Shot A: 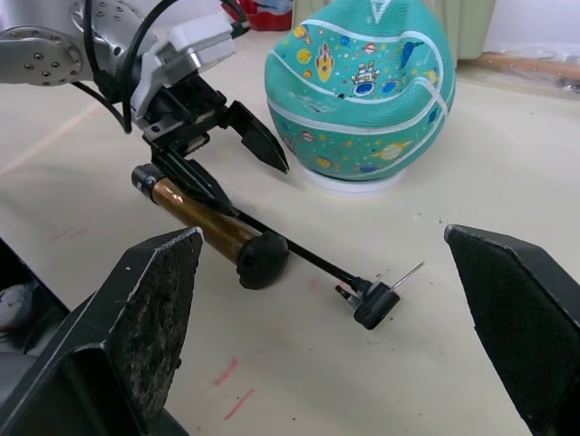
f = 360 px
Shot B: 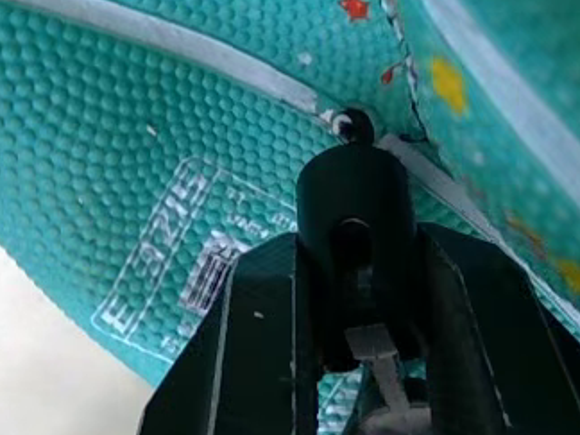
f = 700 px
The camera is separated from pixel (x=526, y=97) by 5.7 cm.
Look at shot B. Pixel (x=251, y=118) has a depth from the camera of 11.1 cm.
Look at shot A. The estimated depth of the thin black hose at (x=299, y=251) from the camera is 27.8 cm.
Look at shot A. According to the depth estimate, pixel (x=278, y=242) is 25.5 cm from the camera.
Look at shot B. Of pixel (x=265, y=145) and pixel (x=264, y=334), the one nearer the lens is pixel (x=264, y=334).
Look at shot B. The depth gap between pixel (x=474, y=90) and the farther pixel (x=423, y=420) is 3.6 cm.
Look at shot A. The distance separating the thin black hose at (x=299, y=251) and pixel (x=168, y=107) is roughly 14.5 cm.
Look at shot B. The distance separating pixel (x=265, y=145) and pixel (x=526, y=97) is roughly 5.9 cm.
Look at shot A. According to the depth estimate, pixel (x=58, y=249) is 30.1 cm from the camera.
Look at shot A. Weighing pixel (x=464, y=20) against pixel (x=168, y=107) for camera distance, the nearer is pixel (x=168, y=107).
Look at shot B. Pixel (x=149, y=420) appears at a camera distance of 6.6 cm.
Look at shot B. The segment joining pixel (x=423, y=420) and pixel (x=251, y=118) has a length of 5.2 cm.
